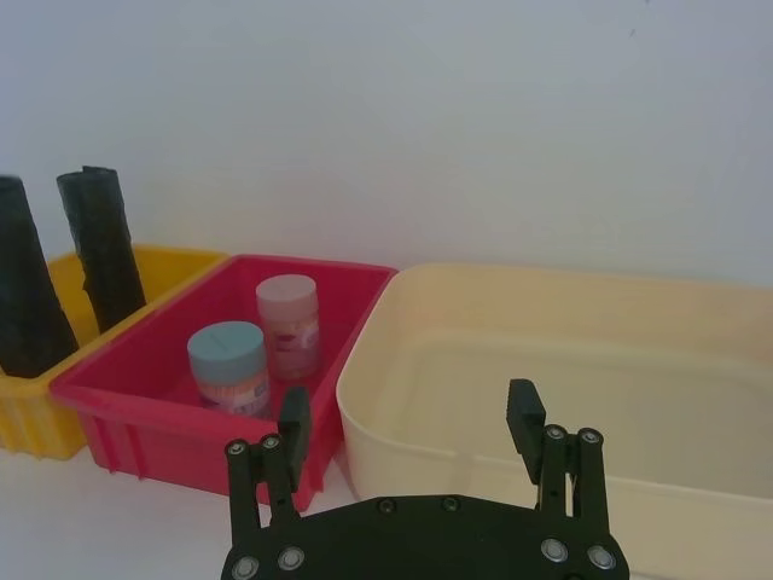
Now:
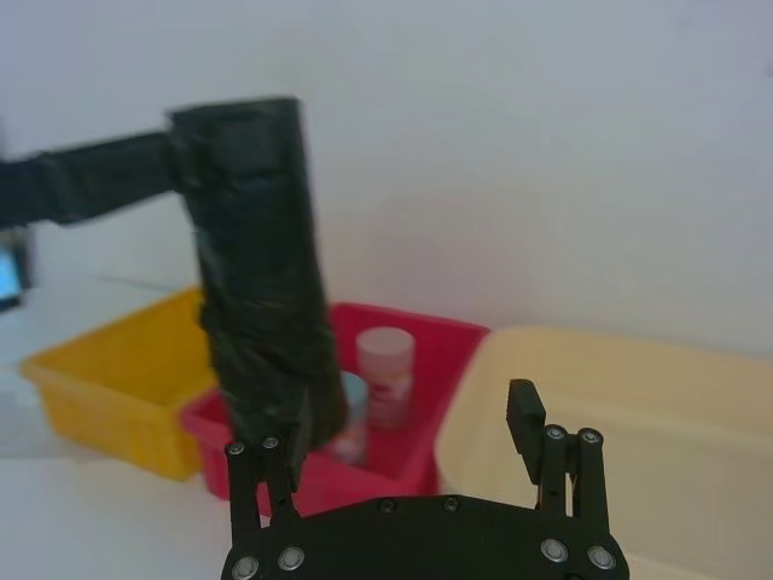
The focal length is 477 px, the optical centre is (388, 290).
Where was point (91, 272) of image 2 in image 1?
hidden
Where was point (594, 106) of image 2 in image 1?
[531, 56]
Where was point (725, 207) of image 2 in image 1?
[659, 155]
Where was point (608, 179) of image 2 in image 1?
[547, 131]
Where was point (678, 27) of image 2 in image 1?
out of view
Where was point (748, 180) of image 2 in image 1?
[680, 128]
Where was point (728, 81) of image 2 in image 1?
[659, 26]
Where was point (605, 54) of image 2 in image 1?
out of view
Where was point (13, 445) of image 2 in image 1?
out of view
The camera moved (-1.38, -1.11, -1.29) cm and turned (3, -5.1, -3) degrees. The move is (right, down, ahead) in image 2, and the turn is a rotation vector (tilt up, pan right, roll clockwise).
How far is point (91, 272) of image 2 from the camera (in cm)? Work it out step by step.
In image 1: hidden, so can't triangulate
Estimated depth ≈ 72.6 cm
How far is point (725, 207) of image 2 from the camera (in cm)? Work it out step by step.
In image 1: (659, 155)
Lens distortion: small
With the camera's turn undone = (659, 155) rotated by (-3, 5.1, 3) degrees = (721, 191)
Disparity in y = 191 − 207 = -16 px
Pixels from centre = 191 − 290 = -99 px
Depth = (focal length × move down − pixels from centre × move ahead) / disparity = (477 × (-1.11) − (-99) × (-1.29)) / (-16) = (-529.47 − 127.71) / (-16) = -657.18 / (-16) = 41.1 cm
